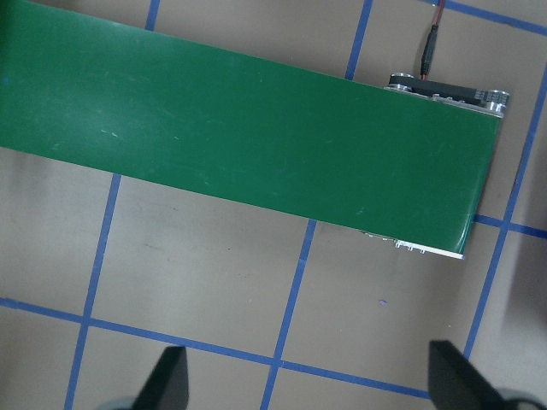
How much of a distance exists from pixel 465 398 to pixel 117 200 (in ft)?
1.462

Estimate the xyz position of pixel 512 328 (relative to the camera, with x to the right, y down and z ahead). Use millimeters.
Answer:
(307, 162, 514)

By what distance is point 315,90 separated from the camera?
0.407m

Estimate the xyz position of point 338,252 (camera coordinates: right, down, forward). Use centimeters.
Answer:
(7.7, 6.0, 49.5)

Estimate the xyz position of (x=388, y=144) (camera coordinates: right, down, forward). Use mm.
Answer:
(117, -63, 416)

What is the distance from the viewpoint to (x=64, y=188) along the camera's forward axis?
47.6 cm

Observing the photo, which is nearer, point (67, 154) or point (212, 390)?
point (67, 154)

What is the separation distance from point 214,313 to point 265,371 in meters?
0.100

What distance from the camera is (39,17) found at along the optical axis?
1.285 feet

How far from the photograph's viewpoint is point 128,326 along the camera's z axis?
0.497m

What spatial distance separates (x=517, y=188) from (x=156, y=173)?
1.427 ft

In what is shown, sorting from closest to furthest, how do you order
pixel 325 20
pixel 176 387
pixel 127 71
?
1. pixel 176 387
2. pixel 127 71
3. pixel 325 20

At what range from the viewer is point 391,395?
517mm

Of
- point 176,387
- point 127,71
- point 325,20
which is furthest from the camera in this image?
point 325,20

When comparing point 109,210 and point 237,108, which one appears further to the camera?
point 109,210

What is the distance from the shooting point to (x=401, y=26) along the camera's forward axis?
47.0 centimetres

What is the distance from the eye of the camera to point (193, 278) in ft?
1.618

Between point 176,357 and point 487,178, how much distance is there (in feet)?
1.552

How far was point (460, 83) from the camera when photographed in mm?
479

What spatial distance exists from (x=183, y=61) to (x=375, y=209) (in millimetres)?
252

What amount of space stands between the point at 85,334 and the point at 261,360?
8.82 inches

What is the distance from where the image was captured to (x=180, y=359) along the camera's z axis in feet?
0.445

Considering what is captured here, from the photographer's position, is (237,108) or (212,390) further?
(212,390)
